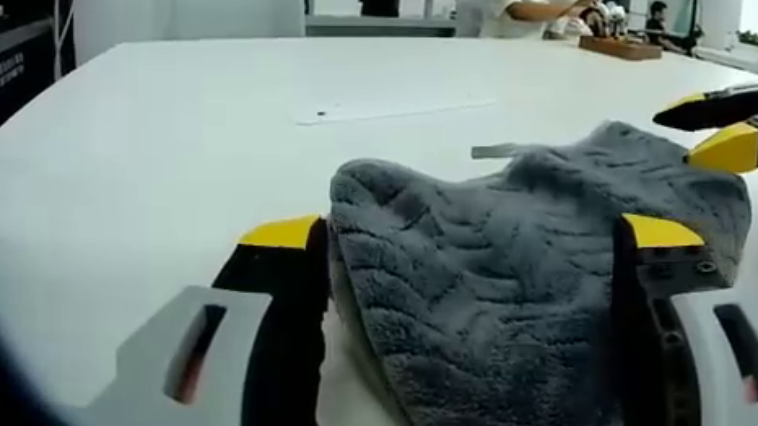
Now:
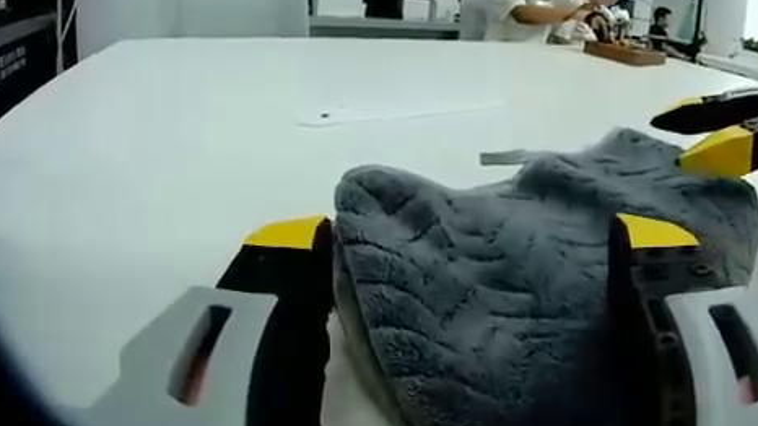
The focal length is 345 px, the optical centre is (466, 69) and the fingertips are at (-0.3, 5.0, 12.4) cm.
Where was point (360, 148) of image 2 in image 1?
[355, 144]
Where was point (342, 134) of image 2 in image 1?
[338, 131]
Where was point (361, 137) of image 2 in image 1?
[357, 134]
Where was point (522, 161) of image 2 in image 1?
[512, 155]
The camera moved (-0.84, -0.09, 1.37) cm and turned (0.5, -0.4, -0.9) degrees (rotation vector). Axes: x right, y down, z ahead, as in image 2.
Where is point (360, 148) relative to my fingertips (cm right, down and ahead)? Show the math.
Match in image 1: (355, 144)
Lens distortion: small
Without the rotation = (355, 144) rotated by (-0.5, 0.4, 0.9) degrees = (356, 145)
Shift in x = 356 − 360 = -4 px, too small to triangulate
Estimated depth ≈ 30.6 cm
Right of the camera ≈ -10.0 cm
Down from the camera ≈ 7.4 cm
Offset = (right, down, depth) − fingertips = (-10.0, 7.4, 30.6) − (-0.3, 5.0, 12.4) = (-9.7, 2.4, 18.2) cm
If I closed now, would that point be between the fingertips? no
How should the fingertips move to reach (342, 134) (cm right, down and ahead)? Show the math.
Match in image 1: (338, 131)
Lens distortion: small
Without the rotation = (338, 131) rotated by (-0.5, 0.4, 0.9) degrees = (340, 132)
Shift in x = 340 − 342 = -2 px, too small to triangulate
Estimated depth ≈ 33.0 cm
Right of the camera ≈ -12.6 cm
Down from the camera ≈ 6.6 cm
Offset = (right, down, depth) − fingertips = (-12.6, 6.6, 33.0) − (-0.3, 5.0, 12.4) = (-12.3, 1.6, 20.6) cm
If I closed now, would that point be between the fingertips? no
